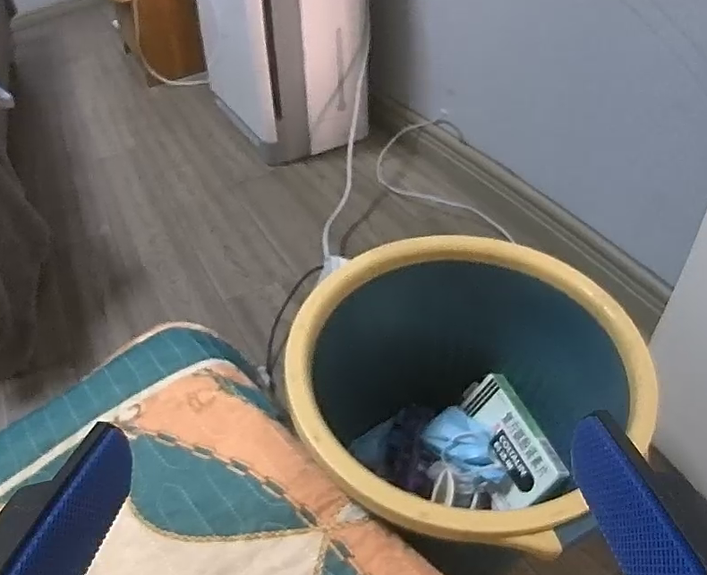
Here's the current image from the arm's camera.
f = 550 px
- What's the depth to the spot at pixel (x=254, y=109) in mm? Tell me briefly.
- 1009 mm.
- Guess how far the spot at pixel (x=614, y=370) is from the lens. (in mm) Tell me briefly.
- Roughly 376 mm.
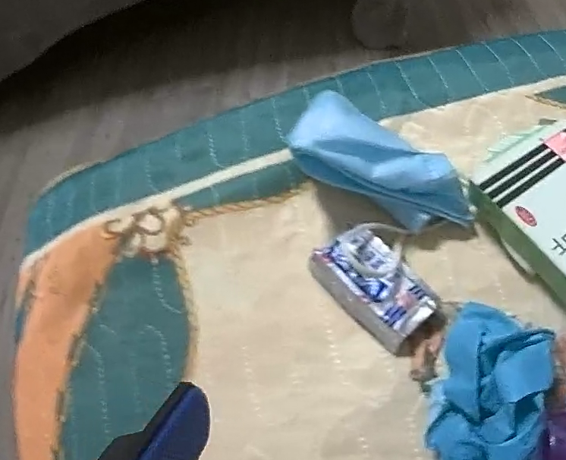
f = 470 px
- What's the depth to the spot at pixel (x=352, y=226) in mm? Tell me briefly.
- 211 mm.
- Guess how far the spot at pixel (x=474, y=155) is from the lens. (in mm) Tell me briefly.
- Roughly 211 mm.
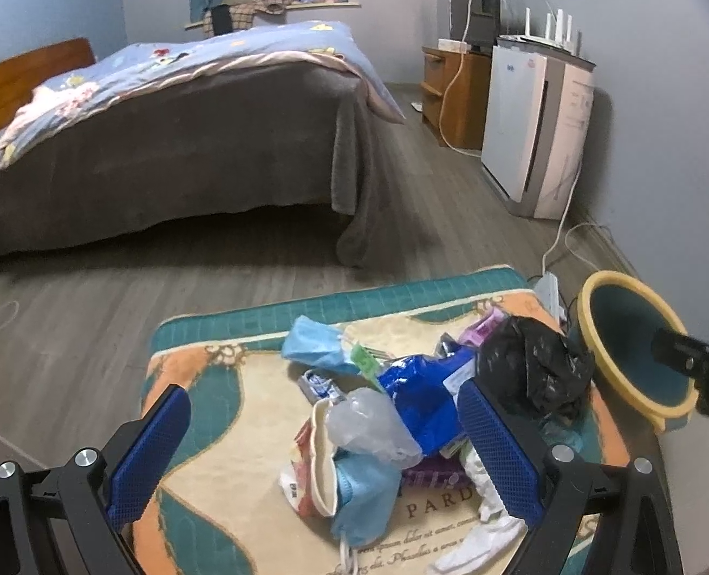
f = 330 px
- What's the depth to the spot at pixel (x=396, y=429) in mm? Tell me briefly.
- 214 mm.
- Guess how far the spot at pixel (x=153, y=338) is from the lens. (in mm) Tell me briefly.
- Roughly 370 mm.
